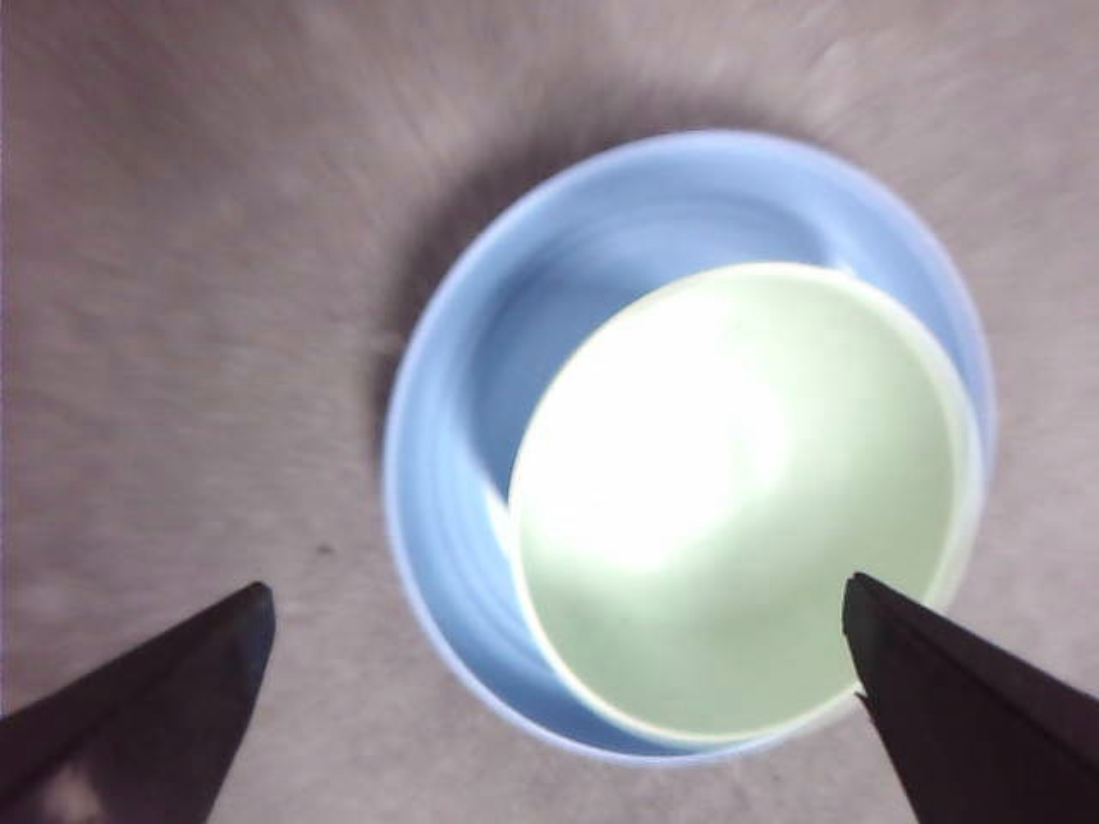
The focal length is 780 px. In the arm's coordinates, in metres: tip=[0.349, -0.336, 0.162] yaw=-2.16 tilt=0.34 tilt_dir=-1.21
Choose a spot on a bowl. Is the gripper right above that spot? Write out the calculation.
Bowl: at (739, 498)
Spot straight below the gripper: (485, 475)
Offset right in the image ≈ 0.089 m
Offset up in the image ≈ -0.013 m
Image right, in the arm's axes = (cos(yaw), sin(yaw)) = (cos(-2.16), sin(-2.16)) = (-0.556, -0.831)
Image up, in the arm's axes = (-sin(yaw), cos(yaw)) = (0.831, -0.556)
Move = offset right × image right + offset up × image up = 0.089 × (-0.556, -0.831) + (-0.013) × (0.831, -0.556) = (-0.060, -0.067) m
Target = tip + move = (0.349, -0.336) + (-0.060, -0.067) = (0.289, -0.403) m
Distance to move = √((-0.060)² + (-0.067)²) = 0.090 m
Lined up (within 0.02 m)? 0.090 ≥ 0.02, so no
